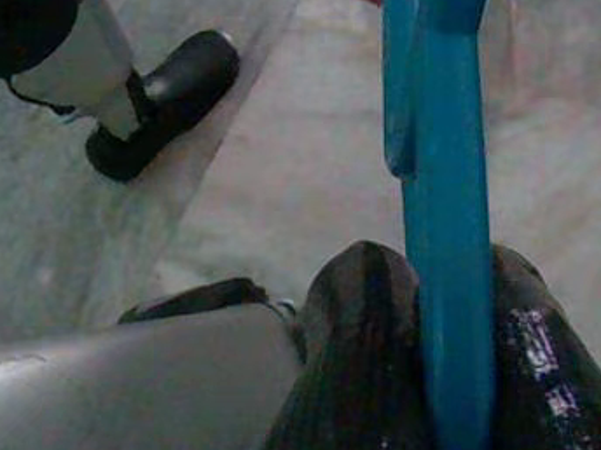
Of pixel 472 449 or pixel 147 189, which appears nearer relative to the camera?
pixel 472 449

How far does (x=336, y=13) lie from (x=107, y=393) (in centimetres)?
53.9

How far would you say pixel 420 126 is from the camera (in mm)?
78

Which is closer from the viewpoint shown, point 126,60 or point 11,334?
point 126,60

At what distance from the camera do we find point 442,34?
0.265 ft

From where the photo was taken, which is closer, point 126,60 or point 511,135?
point 126,60

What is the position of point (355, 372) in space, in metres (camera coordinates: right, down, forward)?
(0.005, 0.014, 0.065)

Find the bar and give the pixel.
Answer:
(448,154)

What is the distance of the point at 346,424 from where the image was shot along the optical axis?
0.198ft

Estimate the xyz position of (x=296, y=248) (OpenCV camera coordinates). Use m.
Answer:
(-0.003, 0.023, 0.665)

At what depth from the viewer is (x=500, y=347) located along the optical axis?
0.07 m

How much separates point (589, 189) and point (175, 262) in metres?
0.39

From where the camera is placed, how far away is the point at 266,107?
2.254ft

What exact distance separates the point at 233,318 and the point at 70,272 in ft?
1.54

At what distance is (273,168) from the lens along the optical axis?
679mm

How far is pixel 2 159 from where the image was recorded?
2.469 feet

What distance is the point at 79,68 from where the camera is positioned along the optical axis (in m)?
0.46

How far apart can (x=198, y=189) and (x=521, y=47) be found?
335 mm
